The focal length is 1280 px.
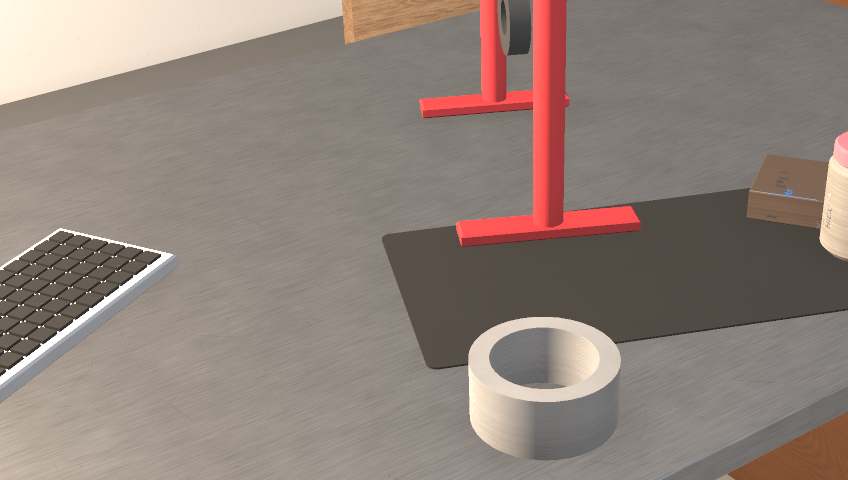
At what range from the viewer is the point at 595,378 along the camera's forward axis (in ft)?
2.807

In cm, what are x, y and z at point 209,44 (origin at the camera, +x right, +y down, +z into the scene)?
(-68.2, -62.1, 405.4)

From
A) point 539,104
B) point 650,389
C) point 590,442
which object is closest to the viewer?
point 590,442

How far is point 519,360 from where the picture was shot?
92.3 cm

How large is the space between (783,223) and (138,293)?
22.23 inches

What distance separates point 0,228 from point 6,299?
0.548 feet

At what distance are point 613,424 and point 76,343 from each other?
0.425 m

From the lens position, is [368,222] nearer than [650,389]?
No

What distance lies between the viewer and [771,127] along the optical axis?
1321mm

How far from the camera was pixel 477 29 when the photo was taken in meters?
1.623

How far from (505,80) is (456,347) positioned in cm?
47.0

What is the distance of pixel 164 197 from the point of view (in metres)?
1.232

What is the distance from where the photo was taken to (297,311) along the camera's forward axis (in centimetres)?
103.8

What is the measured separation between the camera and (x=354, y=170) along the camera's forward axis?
4.162 feet

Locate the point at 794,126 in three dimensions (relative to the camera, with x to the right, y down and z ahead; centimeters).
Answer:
(38.4, -11.7, 132.1)

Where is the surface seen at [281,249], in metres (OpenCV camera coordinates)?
(-0.126, 0.008, 1.131)

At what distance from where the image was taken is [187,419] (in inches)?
35.97

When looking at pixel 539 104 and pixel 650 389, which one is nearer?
pixel 650 389

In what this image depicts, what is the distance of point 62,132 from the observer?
54.40 inches

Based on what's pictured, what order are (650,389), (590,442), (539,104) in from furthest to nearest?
(539,104), (650,389), (590,442)

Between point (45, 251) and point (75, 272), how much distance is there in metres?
0.053

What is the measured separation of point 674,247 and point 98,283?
490mm

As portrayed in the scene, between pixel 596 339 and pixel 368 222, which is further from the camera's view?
pixel 368 222
